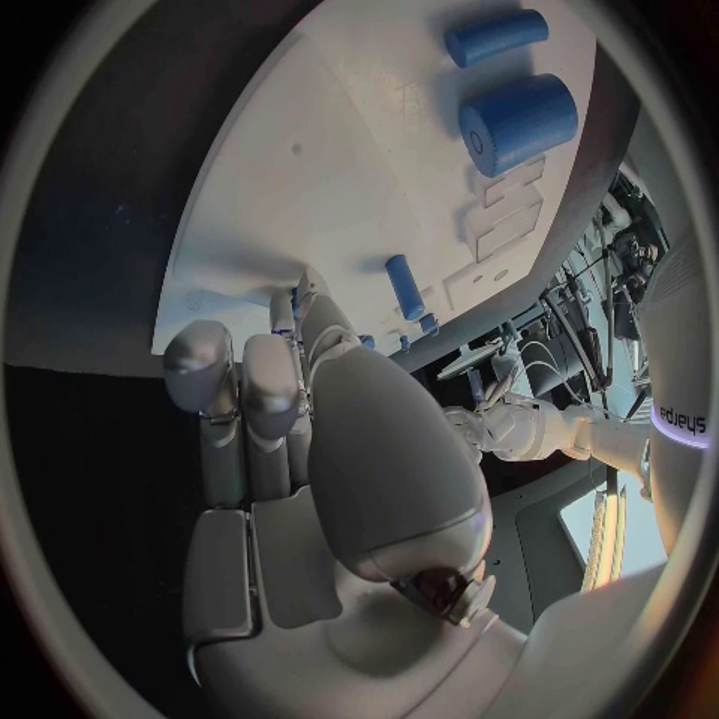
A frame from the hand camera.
[request] For the peg located at (405, 283) and point (238, 340), which is farther from the camera?
[reply] point (238, 340)
[request] Taking depth into account, what's the distance between the peg located at (405, 283) and point (297, 140) in centimetres?
[reply] 9.6 centimeters
[request] What's the camera's distance to point (385, 134) in centimetres?
[reply] 7.4 centimeters
